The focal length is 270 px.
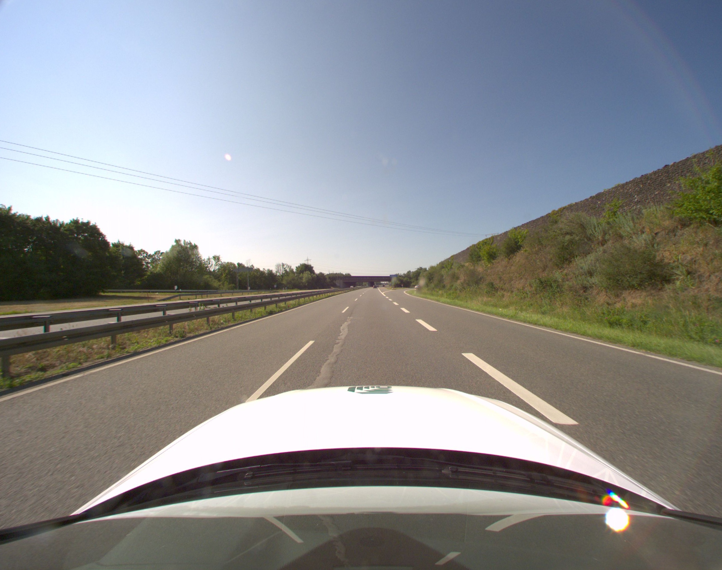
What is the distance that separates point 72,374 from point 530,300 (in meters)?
19.8

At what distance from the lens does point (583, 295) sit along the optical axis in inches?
509

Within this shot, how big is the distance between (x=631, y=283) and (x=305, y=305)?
19.0m

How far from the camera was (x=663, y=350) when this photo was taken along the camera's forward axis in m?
6.02

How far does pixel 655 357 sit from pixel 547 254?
13.8 meters

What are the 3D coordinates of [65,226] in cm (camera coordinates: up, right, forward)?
(734, -3951, 3545)

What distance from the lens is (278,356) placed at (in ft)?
19.2

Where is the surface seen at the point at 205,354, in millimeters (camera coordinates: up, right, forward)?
(-1596, -3665, 6180)

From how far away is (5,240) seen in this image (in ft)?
93.2

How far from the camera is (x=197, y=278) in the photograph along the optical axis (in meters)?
69.5

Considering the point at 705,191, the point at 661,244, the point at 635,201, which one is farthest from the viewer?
the point at 635,201

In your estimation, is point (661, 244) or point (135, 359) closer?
point (135, 359)

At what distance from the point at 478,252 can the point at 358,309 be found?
2311 centimetres

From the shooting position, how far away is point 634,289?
1095cm

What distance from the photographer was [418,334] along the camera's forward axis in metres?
8.39

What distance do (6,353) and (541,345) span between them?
10.8 metres

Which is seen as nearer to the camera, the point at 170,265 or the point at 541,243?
the point at 541,243

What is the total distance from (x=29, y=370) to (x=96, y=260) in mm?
44193

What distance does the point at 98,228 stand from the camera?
3920cm

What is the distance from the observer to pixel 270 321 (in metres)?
11.9

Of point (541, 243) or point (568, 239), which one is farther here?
point (541, 243)

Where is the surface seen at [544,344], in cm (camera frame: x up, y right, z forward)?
(-156, 465, 703)

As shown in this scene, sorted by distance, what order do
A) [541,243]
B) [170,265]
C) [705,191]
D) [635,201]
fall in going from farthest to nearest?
[170,265], [541,243], [635,201], [705,191]
